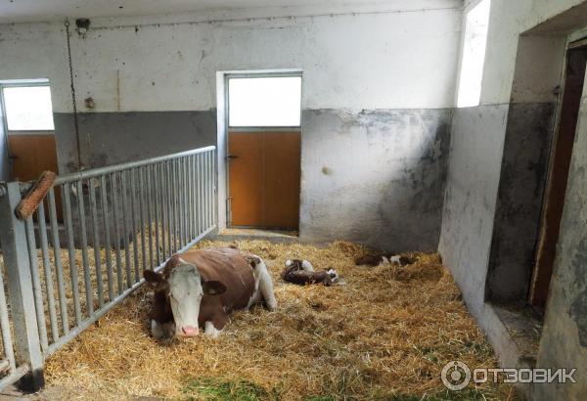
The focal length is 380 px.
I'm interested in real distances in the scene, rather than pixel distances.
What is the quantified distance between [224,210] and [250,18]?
252 centimetres

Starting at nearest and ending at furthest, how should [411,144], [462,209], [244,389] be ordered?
[244,389]
[462,209]
[411,144]

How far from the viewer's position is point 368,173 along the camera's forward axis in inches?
187

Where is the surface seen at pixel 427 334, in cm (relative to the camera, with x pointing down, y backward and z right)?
(100, -285, 99)

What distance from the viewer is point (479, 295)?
9.64 ft

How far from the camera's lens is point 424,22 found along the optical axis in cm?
434

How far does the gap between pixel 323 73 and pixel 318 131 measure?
2.26 feet

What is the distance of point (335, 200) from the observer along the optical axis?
4.90 metres

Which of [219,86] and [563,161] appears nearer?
[563,161]

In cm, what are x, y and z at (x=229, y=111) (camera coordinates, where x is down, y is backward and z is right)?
(-122, -523, -87)

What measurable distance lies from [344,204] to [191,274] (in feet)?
8.75

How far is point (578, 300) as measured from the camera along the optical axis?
1.53 meters

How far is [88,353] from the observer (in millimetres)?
2473

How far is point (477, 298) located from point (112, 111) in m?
4.93

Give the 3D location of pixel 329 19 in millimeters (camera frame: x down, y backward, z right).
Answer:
(-2141, -4516, 421)

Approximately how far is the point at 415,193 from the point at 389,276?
3.87 feet

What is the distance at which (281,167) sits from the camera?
5.25 metres

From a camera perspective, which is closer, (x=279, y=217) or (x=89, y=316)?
(x=89, y=316)

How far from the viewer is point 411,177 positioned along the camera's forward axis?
15.3 feet

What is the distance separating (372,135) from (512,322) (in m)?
2.72

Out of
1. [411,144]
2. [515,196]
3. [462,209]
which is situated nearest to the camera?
[515,196]

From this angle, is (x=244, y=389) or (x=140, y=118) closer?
(x=244, y=389)

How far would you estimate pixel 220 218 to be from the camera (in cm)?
531
